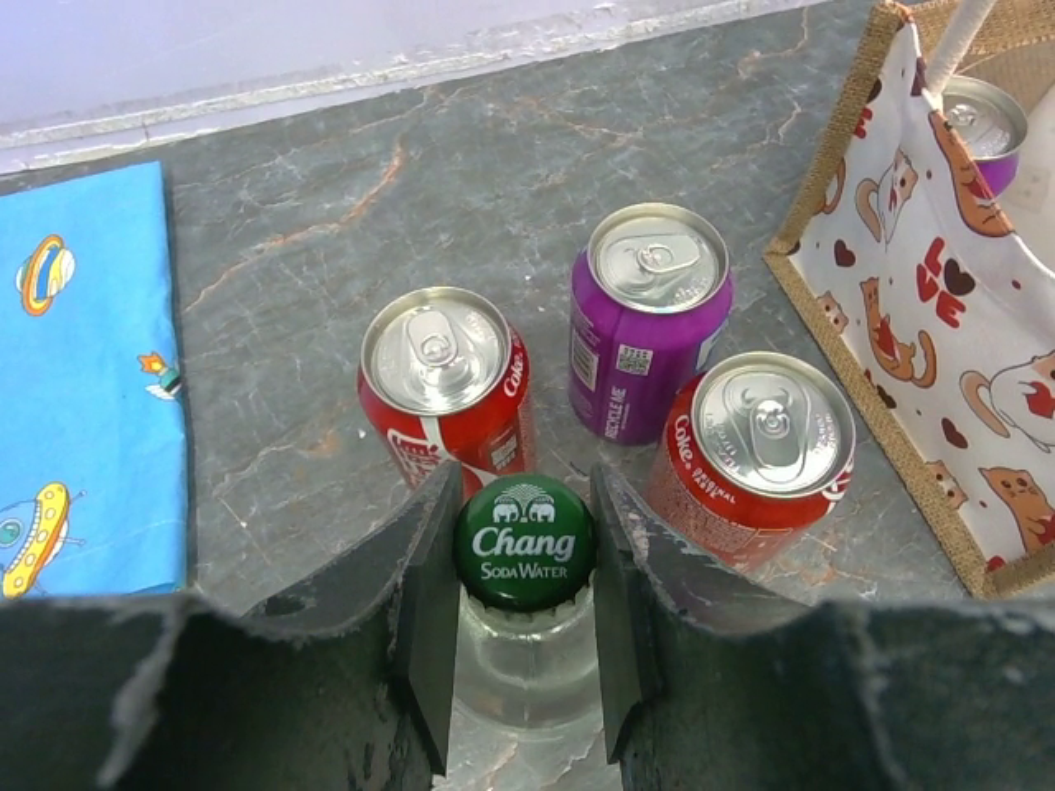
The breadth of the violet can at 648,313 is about 6 centimeters.
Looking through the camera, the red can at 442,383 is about 22 centimeters away.
